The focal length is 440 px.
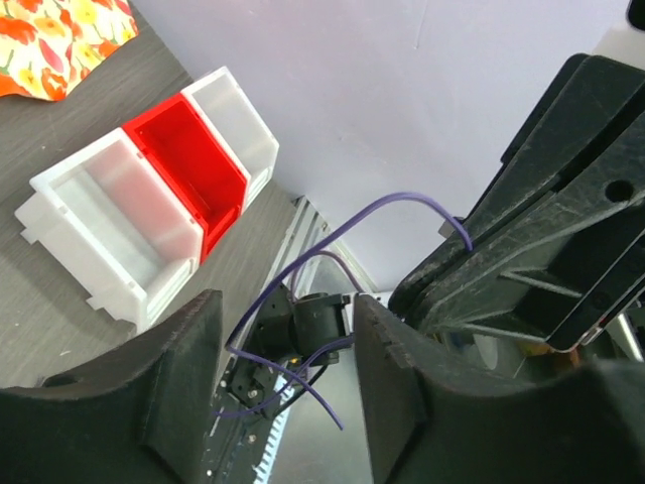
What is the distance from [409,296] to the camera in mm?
138

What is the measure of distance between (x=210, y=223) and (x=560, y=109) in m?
0.48

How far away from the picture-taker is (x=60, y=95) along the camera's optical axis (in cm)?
45.8

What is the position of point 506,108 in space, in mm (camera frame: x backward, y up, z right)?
(-649, 193, 265)

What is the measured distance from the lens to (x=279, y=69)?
0.68 m

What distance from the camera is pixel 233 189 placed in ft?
1.93

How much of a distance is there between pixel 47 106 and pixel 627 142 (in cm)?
52.7

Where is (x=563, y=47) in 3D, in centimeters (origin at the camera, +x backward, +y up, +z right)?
(-58.3, 25.1, 31.1)

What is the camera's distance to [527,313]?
18.0cm

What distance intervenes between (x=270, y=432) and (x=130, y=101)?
0.48 meters

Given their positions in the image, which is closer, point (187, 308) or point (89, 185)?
point (187, 308)

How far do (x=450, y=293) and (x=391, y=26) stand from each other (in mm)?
573

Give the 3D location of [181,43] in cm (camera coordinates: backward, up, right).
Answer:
(-67.1, 31.2, -22.2)

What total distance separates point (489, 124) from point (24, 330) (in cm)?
65.0

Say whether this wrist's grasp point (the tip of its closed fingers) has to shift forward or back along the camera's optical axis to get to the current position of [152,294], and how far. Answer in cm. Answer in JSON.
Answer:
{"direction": "forward", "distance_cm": 30.9}

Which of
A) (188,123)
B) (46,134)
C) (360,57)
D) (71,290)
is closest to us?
(71,290)

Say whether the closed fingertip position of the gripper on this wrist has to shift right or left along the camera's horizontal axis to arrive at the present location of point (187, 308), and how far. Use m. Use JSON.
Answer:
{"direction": "left", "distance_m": 0.025}

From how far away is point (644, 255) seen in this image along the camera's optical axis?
0.16 m

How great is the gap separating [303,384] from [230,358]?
0.13m

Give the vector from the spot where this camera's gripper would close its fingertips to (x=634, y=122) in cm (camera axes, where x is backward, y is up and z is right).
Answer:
(-0.3, 5.9, 11.7)

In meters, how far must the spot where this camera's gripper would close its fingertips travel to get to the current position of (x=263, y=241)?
0.56

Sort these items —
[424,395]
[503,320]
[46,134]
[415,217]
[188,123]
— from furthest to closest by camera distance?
[415,217]
[188,123]
[46,134]
[503,320]
[424,395]

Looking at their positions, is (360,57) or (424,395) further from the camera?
(360,57)

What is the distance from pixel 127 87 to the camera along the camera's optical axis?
0.56 meters

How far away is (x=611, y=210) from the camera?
0.15m

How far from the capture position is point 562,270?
0.17 meters

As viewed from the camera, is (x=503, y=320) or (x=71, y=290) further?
(x=71, y=290)
